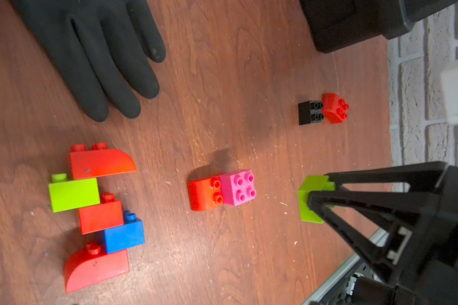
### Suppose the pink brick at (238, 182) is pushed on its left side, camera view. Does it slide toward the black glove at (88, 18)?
No

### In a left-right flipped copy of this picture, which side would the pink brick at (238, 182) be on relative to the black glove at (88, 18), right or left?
Left

